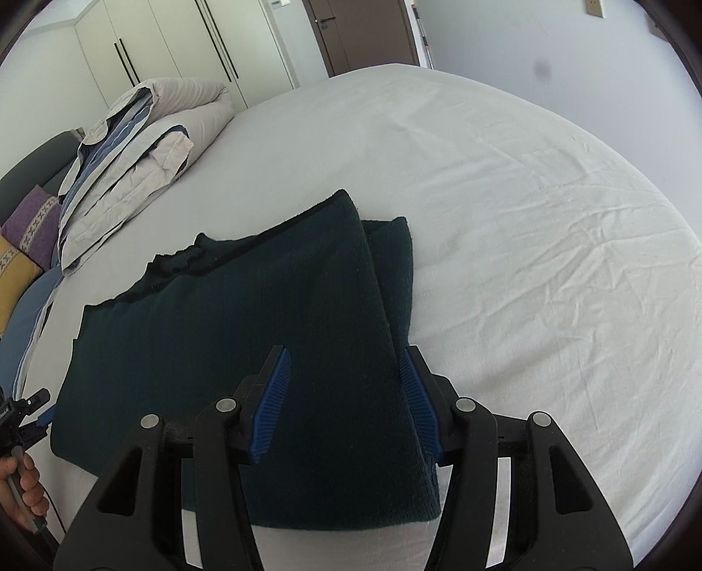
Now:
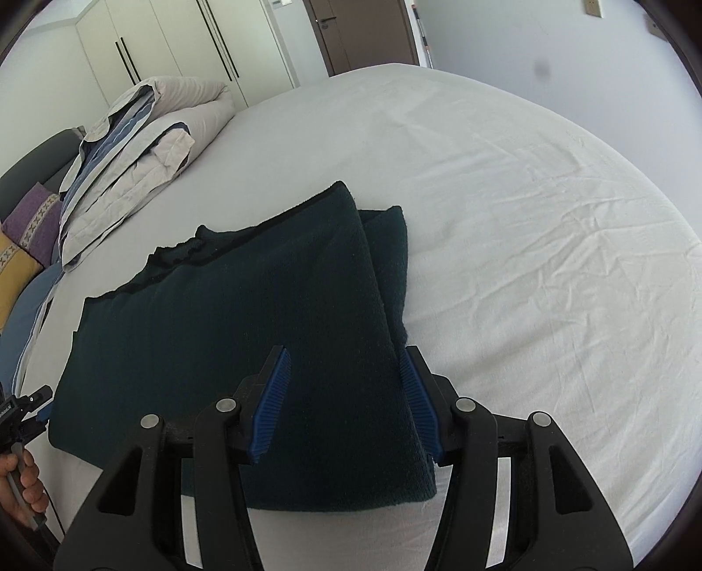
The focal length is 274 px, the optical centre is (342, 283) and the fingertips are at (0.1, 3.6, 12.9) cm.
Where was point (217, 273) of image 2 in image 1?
[218, 286]
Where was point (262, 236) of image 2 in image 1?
[263, 247]
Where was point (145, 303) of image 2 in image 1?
[145, 313]
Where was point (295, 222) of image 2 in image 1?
[297, 232]
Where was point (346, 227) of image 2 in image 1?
[349, 239]
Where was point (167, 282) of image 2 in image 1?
[167, 292]
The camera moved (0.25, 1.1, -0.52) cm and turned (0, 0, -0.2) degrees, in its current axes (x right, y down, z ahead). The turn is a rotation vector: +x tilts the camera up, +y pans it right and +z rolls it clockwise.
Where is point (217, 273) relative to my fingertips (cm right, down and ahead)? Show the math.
Same point in image 1: (218, 286)
Lens distortion: small
With the camera's turn undone = (218, 286) rotated by (0, 0, 0.2) degrees = (218, 286)
Shift in y = 286 − 273 = 13 px
Pixels from centre = 286 − 283 = 3 px
Depth = (focal length × move down − pixels from centre × move ahead) ÷ shift = (274 × 1.1 − 3 × (-0.52)) ÷ 13 = (301.4 − (-1.56)) ÷ 13 = 302.96 ÷ 13 = 23.3 cm
Right of the camera ≈ -11.5 cm
Down from the camera ≈ -0.9 cm
From the fingertips = (right, down, depth) − fingertips = (-11.5, -0.9, 23.3) − (0.1, 3.6, 12.9) = (-11.6, -4.5, 10.4) cm
If I closed now, would that point be between the fingertips? no
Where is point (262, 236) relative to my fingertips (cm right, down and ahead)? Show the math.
Same point in image 1: (263, 247)
Lens distortion: small
With the camera's turn undone = (263, 247) rotated by (0, 0, 0.2) degrees = (263, 247)
Shift in y = 247 − 236 = 11 px
Pixels from centre = 247 − 283 = -36 px
Depth = (focal length × move down − pixels from centre × move ahead) ÷ shift = (274 × 1.1 − (-36) × (-0.52)) ÷ 11 = (301.4 − 18.72) ÷ 11 = 282.68 ÷ 11 = 25.7 cm
Right of the camera ≈ -7.9 cm
Down from the camera ≈ -4.5 cm
From the fingertips = (right, down, depth) − fingertips = (-7.9, -4.5, 25.7) − (0.1, 3.6, 12.9) = (-8.0, -8.1, 12.8) cm
If I closed now, would that point be between the fingertips? no
